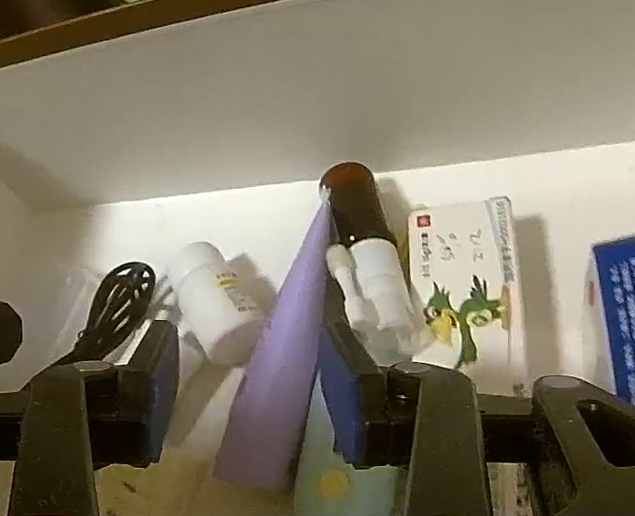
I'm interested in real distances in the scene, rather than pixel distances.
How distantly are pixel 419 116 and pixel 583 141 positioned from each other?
74 mm

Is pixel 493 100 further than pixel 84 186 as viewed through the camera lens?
No

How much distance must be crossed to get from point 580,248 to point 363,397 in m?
0.18

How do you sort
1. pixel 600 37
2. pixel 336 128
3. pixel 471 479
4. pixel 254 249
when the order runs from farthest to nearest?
1. pixel 254 249
2. pixel 336 128
3. pixel 600 37
4. pixel 471 479

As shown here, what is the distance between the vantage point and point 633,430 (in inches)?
3.19

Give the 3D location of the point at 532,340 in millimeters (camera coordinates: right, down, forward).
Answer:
(80, 32, 244)

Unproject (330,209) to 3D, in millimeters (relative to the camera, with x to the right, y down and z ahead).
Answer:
(5, -19, 266)

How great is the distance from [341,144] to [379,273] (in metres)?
0.07

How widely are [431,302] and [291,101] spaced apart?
9.4 cm

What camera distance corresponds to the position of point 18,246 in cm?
33.2

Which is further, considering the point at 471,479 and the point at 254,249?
the point at 254,249

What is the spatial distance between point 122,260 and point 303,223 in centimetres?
9.0

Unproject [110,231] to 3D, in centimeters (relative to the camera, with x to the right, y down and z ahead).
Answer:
(-10.3, -1.2, 32.8)

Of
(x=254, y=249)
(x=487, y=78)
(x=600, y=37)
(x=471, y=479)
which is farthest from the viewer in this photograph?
(x=254, y=249)

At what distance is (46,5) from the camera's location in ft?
1.16

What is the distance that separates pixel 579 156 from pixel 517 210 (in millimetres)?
38

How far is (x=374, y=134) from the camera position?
274mm

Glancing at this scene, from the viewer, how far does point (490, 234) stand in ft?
0.79

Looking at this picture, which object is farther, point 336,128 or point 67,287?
point 67,287

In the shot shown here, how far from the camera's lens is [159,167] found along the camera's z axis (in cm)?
30.6

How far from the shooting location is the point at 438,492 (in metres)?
0.07

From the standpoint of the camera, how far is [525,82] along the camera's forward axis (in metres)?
0.24

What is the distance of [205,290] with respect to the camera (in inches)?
10.61
